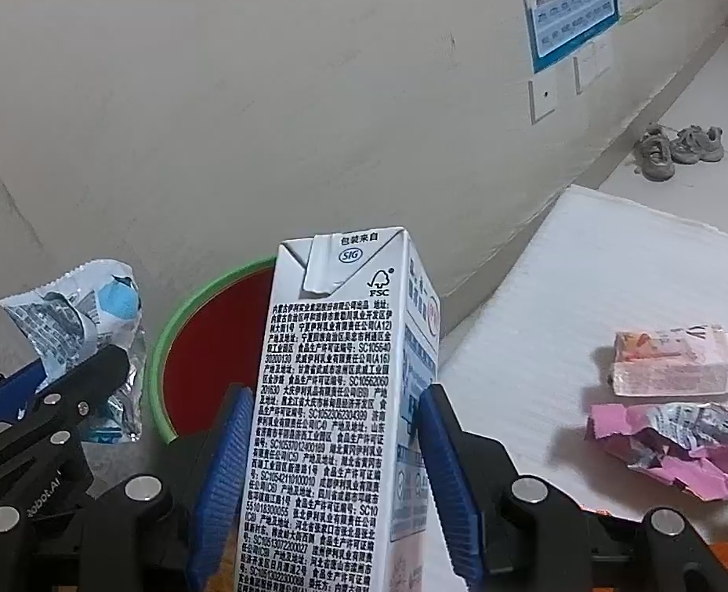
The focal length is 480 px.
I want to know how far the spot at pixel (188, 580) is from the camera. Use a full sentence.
From the viewpoint of this photo, the spot at pixel (188, 580) is 0.06 m away.
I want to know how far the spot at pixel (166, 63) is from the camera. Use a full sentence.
From the viewpoint of this photo, the spot at pixel (166, 63) is 0.41 m away.
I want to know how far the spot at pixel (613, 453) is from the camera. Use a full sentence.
From the viewpoint of this photo, the spot at pixel (613, 453) is 0.26 m away.
